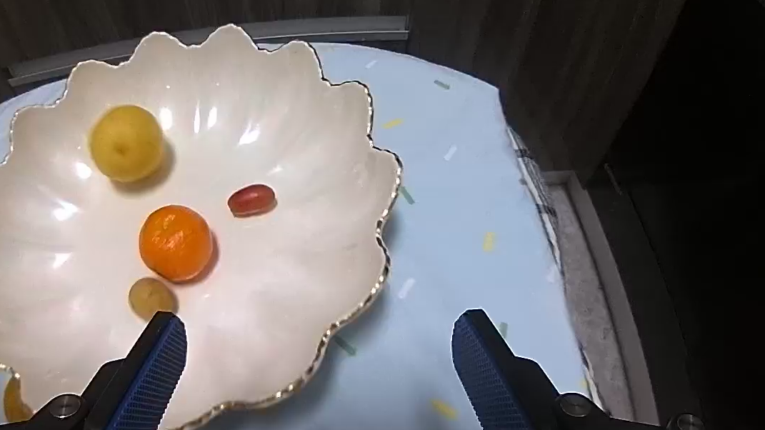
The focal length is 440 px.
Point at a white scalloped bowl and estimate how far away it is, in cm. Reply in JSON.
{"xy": [48, 266], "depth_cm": 26.2}
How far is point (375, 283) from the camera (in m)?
0.19
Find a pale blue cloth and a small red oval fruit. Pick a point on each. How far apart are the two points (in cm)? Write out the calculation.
Pale blue cloth: pixel (385, 426), depth ≈ 21.0 cm
Small red oval fruit: pixel (250, 201), depth ≈ 28.5 cm
Gap across the image ≈ 14.4 cm
Depth gap = 28.5 - 21.0 = 7.5 cm
Total distance = sqrt(gap across the image^2 + depth gap^2) = sqrt(14.4^2 + 7.5^2) = 16.2 cm
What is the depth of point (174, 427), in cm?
15.7
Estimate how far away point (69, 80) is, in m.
0.29
